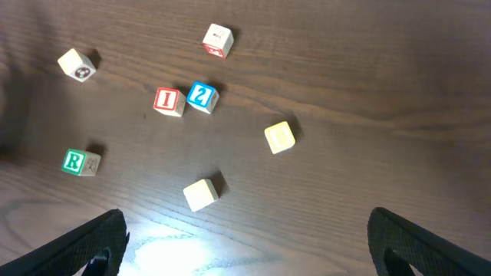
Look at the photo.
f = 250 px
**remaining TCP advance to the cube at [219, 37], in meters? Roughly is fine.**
The cube at [219, 37]: 0.29 m.

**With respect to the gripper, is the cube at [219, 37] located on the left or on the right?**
I'm going with left.

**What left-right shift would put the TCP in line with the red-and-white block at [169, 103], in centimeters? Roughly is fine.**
Close to 10 cm left.

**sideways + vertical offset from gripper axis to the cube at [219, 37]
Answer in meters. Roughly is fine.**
You'd move 0.03 m left and 0.05 m up.

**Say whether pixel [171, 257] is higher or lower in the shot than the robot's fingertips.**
In the shot, pixel [171, 257] appears lower than the robot's fingertips.

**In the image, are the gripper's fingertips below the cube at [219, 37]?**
Yes.

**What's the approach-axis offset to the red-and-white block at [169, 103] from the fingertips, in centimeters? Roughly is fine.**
Estimated 24 cm.

